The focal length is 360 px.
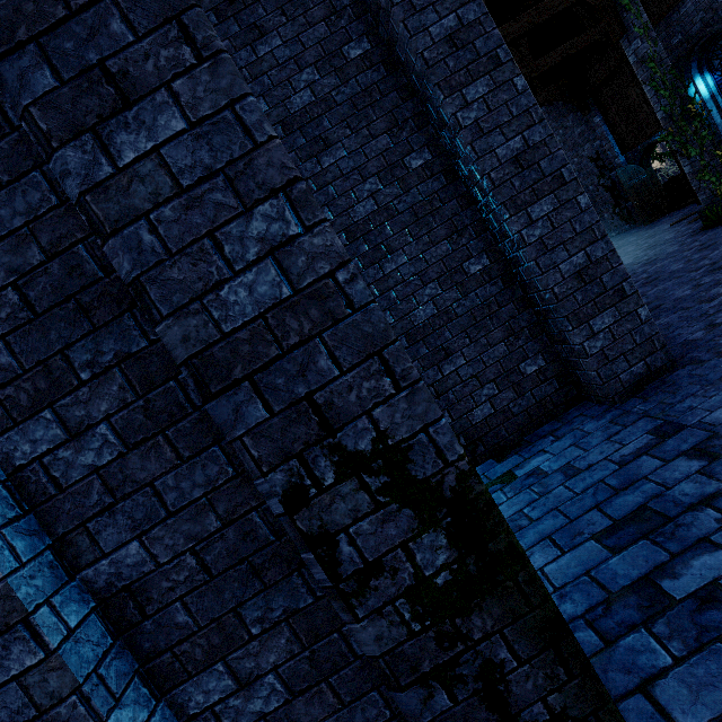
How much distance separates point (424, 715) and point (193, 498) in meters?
1.41

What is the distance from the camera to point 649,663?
200 cm

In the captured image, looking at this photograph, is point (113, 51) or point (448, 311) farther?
point (448, 311)

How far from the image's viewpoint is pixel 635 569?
98.9 inches

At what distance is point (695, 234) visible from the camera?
965cm

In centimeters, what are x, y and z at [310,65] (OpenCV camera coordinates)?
(-63, -371, 454)

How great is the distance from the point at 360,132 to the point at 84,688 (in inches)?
214

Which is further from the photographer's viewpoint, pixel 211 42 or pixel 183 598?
pixel 183 598

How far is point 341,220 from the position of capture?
4.66m

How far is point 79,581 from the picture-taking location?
175 cm

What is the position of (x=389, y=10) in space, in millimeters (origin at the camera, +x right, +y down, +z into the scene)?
(329, -4010, 4133)

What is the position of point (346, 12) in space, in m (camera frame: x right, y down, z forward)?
(-0.18, -4.37, 4.53)

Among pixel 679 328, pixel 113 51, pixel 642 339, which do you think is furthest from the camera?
pixel 679 328

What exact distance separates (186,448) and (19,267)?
1.13m

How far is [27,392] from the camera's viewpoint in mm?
1698

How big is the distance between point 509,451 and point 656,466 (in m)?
1.77

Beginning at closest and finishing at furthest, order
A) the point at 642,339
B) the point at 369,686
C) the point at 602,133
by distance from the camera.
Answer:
the point at 369,686, the point at 642,339, the point at 602,133

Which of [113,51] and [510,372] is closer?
[113,51]

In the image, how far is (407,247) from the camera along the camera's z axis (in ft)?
15.5

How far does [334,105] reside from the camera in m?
4.58

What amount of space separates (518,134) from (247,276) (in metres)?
4.27

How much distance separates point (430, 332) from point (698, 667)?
11.9ft

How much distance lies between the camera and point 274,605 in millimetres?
1807
